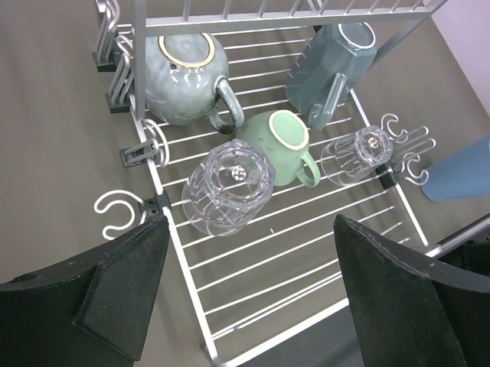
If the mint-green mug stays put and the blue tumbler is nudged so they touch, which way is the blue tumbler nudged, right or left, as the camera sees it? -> Left
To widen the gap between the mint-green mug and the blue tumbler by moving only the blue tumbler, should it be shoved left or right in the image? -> Right
